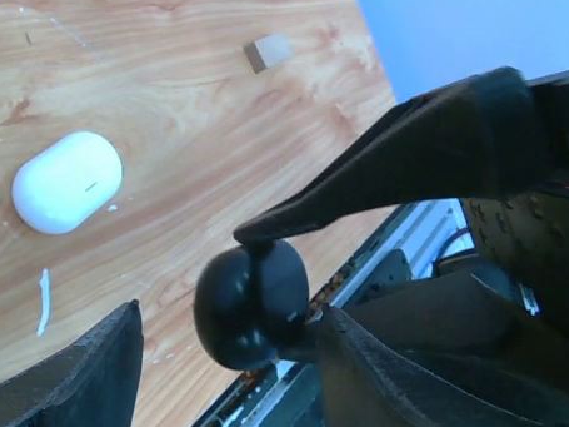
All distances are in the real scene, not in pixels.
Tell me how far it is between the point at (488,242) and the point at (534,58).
Approximately 56.2 centimetres.

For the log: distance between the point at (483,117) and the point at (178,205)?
Approximately 27.0 centimetres.

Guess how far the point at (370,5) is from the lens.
Approximately 72.2 centimetres.

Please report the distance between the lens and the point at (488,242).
Approximately 18.1 centimetres.

